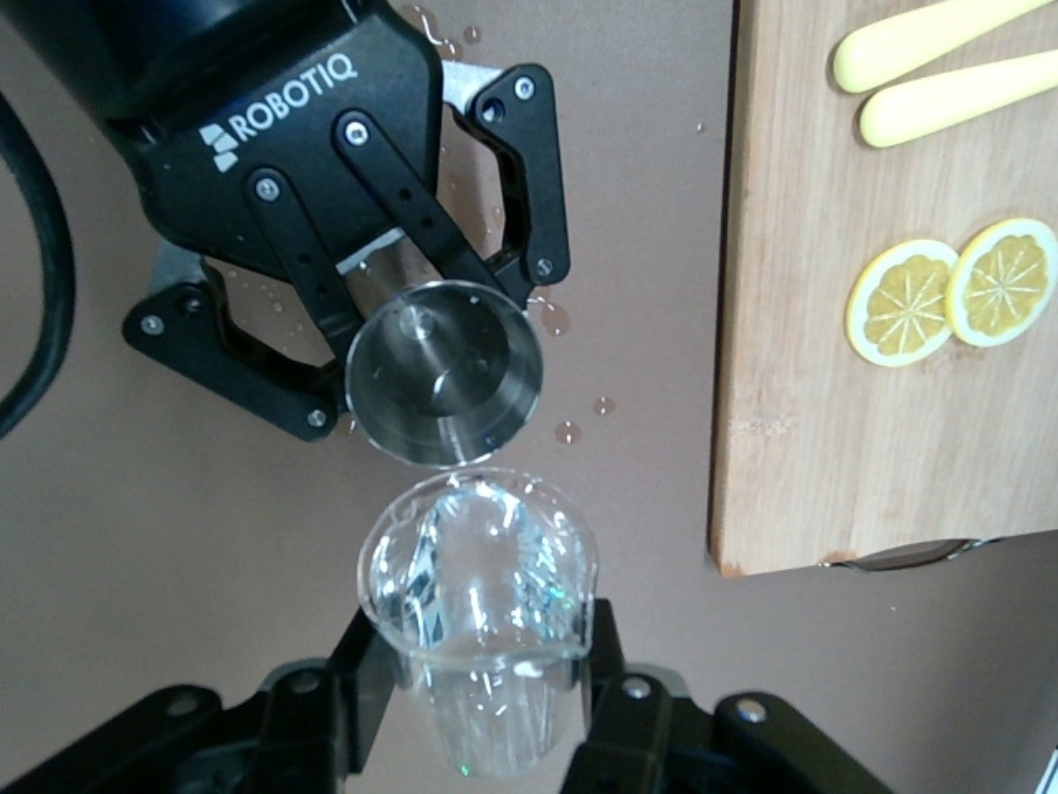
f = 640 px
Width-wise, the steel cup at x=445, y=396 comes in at 5cm.
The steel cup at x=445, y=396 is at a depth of 15cm.
